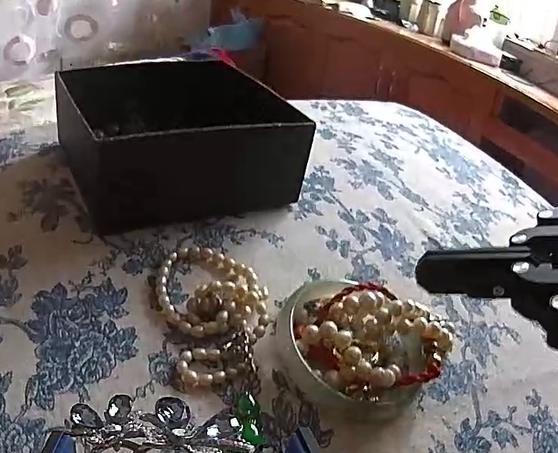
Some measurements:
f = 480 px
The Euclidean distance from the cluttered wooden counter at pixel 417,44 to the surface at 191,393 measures 154.2 centimetres.
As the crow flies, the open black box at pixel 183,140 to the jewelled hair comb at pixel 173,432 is 15.7 centimetres.
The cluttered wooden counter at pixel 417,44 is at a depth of 147.0 centimetres.
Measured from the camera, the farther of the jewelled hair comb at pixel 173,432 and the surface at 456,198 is the surface at 456,198.
